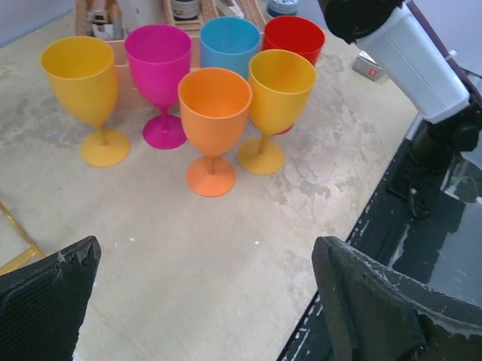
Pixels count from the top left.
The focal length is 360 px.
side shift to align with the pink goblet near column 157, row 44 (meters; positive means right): -0.092
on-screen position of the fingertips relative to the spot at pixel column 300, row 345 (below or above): above
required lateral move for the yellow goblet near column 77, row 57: left
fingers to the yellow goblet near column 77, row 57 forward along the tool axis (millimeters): 343
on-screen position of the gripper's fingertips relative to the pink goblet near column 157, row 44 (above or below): below
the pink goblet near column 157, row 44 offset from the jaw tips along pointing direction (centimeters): 37.9
